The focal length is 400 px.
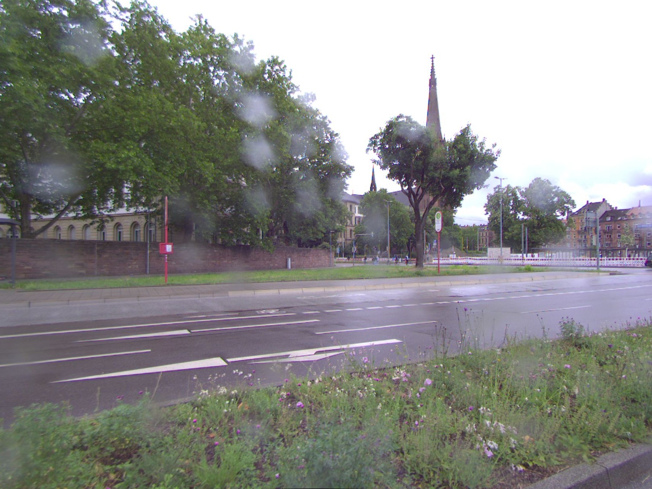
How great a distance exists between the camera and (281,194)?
124ft

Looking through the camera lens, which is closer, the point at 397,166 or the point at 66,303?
the point at 66,303

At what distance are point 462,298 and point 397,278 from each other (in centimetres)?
641

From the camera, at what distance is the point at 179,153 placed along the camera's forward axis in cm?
2815

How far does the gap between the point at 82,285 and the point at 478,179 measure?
24211 mm

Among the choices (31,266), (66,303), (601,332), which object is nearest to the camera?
(601,332)

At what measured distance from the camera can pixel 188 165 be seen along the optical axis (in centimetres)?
2752

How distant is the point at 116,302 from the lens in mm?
12931

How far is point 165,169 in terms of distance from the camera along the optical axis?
25238mm

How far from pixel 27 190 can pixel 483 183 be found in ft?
95.6

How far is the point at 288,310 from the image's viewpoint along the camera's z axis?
1069 cm

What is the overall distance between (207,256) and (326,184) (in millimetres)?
15922

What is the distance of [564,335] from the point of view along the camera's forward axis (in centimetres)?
585

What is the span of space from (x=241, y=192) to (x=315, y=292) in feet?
66.3

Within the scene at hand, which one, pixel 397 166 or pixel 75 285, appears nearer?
pixel 75 285

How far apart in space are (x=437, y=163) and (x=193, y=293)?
19.9 meters

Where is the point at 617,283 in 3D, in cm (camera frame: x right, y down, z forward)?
(1315, 171, 1833)

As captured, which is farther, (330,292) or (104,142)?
(104,142)

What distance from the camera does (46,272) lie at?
2373 centimetres

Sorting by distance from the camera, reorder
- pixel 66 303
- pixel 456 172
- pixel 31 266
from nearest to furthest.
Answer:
pixel 66 303 < pixel 31 266 < pixel 456 172

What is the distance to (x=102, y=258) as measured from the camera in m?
26.4

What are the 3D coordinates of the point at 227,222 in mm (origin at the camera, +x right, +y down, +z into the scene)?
(-8953, -1937, 36135)

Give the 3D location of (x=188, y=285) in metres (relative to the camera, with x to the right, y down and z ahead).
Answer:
(-5.45, 1.56, 15.76)
